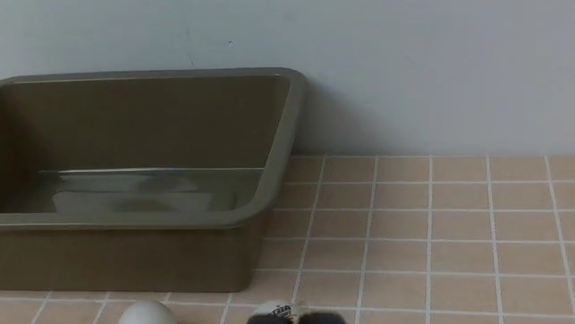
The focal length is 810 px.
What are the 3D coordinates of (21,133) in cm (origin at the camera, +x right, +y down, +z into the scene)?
(-25.0, -2.6, 75.7)

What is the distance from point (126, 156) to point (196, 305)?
8.42 inches

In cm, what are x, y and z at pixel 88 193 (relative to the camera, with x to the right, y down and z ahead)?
(-18.2, 2.9, 73.6)

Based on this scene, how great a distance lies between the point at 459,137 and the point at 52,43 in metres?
0.380

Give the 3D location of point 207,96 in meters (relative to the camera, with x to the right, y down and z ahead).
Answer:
(-0.071, -0.058, 0.717)

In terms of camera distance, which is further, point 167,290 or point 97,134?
point 97,134

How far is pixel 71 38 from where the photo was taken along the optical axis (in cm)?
73.9

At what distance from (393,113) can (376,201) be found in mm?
90

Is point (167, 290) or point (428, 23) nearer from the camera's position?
point (167, 290)

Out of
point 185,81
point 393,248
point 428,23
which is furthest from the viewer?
point 185,81

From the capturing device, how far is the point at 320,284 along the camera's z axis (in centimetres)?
59.7

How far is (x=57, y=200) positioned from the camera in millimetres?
734

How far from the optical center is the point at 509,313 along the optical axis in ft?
1.803

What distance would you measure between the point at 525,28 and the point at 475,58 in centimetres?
4.6

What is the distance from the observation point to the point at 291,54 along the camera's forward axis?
2.311 feet

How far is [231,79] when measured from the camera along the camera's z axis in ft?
2.311

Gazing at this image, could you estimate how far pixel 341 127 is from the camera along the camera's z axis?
73.9cm

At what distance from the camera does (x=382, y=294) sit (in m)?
0.580

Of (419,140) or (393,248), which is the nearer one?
(393,248)

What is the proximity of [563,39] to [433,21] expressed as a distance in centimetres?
10.2

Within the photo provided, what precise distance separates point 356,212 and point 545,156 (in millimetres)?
175

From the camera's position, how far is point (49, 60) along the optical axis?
759mm

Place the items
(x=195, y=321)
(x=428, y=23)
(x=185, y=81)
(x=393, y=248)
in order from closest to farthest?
1. (x=195, y=321)
2. (x=393, y=248)
3. (x=428, y=23)
4. (x=185, y=81)
